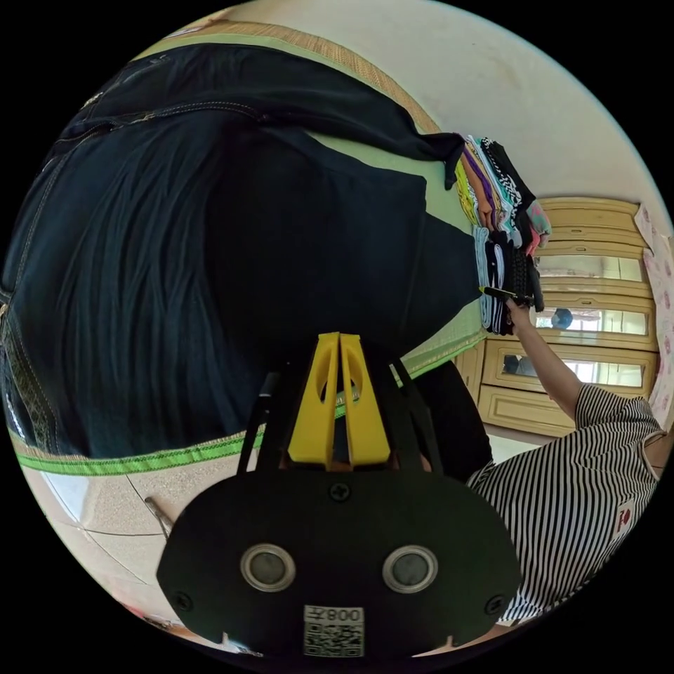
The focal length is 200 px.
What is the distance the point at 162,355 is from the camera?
0.086m

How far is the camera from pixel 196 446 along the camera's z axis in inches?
4.61

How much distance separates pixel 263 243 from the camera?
0.411 ft

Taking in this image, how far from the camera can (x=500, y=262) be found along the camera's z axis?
0.533 metres

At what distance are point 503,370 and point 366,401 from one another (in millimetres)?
1692

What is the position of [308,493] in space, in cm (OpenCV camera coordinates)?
(-0.9, 4.3, 4.6)

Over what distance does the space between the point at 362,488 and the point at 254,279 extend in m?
0.133

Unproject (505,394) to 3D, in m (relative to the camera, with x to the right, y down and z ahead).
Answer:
(1.287, 0.394, 1.169)

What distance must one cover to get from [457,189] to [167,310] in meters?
0.940

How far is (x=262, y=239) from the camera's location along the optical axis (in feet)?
0.407

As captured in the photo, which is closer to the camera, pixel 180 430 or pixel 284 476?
pixel 284 476

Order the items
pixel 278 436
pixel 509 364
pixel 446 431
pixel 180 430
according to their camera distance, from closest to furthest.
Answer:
pixel 278 436 < pixel 180 430 < pixel 446 431 < pixel 509 364

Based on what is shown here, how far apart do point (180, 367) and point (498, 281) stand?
0.846 meters

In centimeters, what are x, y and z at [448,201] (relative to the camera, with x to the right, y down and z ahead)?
(33.3, -43.2, 44.8)

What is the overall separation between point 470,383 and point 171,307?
6.021 feet

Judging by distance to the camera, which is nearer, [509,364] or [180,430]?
[180,430]

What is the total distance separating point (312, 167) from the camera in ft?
0.463

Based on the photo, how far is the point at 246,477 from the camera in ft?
0.160

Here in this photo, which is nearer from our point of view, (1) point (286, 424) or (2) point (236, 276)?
(1) point (286, 424)

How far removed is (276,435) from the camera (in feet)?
0.218

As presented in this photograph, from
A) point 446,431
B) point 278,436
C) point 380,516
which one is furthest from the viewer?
point 446,431

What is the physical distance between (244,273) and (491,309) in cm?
80.0

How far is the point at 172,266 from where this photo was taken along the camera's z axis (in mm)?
85
